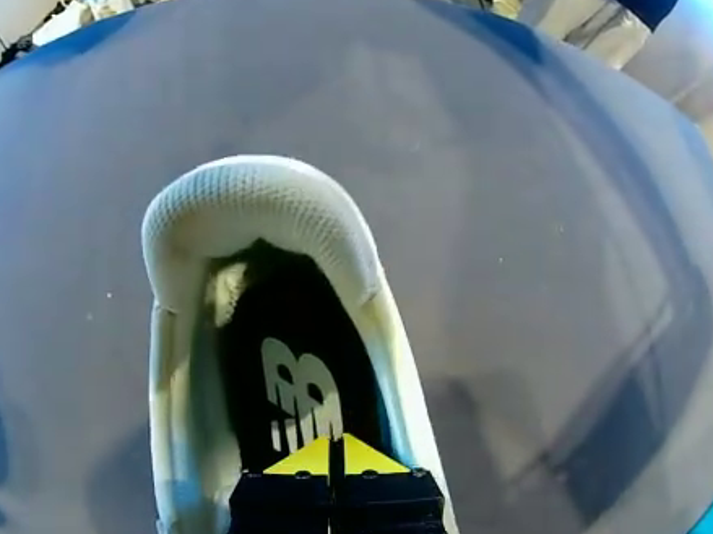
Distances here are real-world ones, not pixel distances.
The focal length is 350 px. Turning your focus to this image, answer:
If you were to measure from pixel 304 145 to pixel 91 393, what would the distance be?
7.42 inches

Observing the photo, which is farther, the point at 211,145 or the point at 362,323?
the point at 211,145

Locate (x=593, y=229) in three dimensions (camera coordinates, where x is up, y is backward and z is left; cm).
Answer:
(3.4, -22.2, -18.5)

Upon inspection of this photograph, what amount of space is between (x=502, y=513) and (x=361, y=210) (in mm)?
200

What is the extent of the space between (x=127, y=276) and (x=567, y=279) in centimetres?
27.2

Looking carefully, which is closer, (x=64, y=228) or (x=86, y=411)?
(x=86, y=411)

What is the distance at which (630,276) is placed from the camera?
0.219 m

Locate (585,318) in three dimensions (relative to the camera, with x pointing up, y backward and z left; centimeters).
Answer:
(-3.1, -19.8, -15.9)

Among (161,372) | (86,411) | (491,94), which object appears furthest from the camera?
(491,94)

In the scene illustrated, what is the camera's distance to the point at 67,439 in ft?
0.405

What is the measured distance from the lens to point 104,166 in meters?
0.173

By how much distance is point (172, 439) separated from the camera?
0.071 m

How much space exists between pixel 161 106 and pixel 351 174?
0.467ft

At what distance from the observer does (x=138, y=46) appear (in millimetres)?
207

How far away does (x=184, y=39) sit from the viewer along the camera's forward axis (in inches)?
8.38

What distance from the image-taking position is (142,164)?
17.7cm

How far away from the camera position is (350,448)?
9.2cm

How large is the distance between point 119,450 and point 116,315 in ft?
0.242

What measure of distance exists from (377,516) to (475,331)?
13.3cm

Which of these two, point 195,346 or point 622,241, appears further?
point 622,241

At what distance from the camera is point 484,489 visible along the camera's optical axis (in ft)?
0.512

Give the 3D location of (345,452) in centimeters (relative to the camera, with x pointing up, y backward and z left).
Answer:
(-5.4, -9.0, 0.3)

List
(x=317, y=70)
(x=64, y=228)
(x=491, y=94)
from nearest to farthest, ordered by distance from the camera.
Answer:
(x=64, y=228) < (x=317, y=70) < (x=491, y=94)
